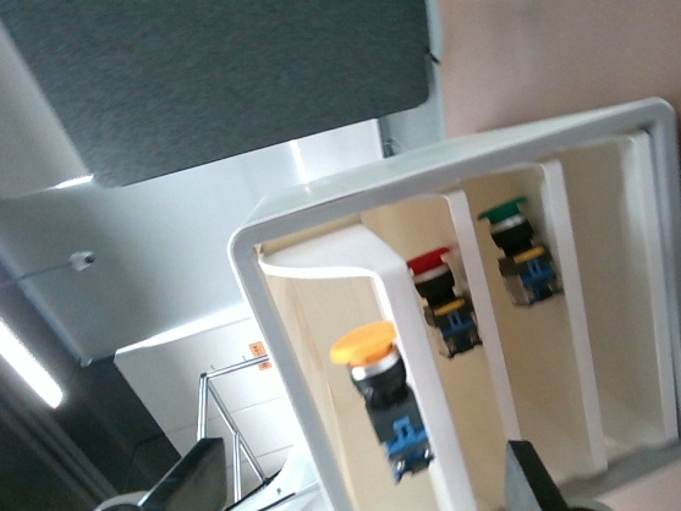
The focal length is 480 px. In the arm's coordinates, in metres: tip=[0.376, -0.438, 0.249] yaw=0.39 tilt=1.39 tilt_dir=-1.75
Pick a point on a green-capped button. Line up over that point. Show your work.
Green-capped button: at (520, 249)
Where the gripper would land: right of the picture
Offset right in the picture ≈ -0.125 m
Offset up in the picture ≈ -0.122 m
Picture right, in the arm's axes = (cos(yaw), sin(yaw)) = (cos(0.39), sin(0.39)) = (0.925, 0.380)
Picture up, in the arm's axes = (-sin(yaw), cos(yaw)) = (-0.380, 0.925)
Move = offset right * picture right + offset up * picture up = -0.125 * (0.925, 0.380) + (-0.122) * (-0.380, 0.925) = (-0.069, -0.160) m
New position = tip + move = (0.376, -0.438) + (-0.069, -0.160) = (0.307, -0.598) m
Length of the move = sqrt((-0.069)^2 + (-0.160)^2) = 0.174 m
Lined up already (within 0.02 m)? 0.174 >= 0.02, so no
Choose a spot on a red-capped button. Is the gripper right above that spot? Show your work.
Red-capped button: at (440, 306)
Where the gripper would land: right of the picture
Offset right in the picture ≈ -0.108 m
Offset up in the picture ≈ -0.137 m
Picture right, in the arm's axes = (cos(yaw), sin(yaw)) = (cos(0.39), sin(0.39)) = (0.925, 0.380)
Picture up, in the arm's axes = (-sin(yaw), cos(yaw)) = (-0.380, 0.925)
Move = offset right * picture right + offset up * picture up = -0.108 * (0.925, 0.380) + (-0.137) * (-0.380, 0.925) = (-0.048, -0.168) m
New position = tip + move = (0.376, -0.438) + (-0.048, -0.168) = (0.328, -0.606) m
Length of the move = sqrt((-0.048)^2 + (-0.168)^2) = 0.175 m
Lined up (within 0.02 m)? 0.175 >= 0.02, so no
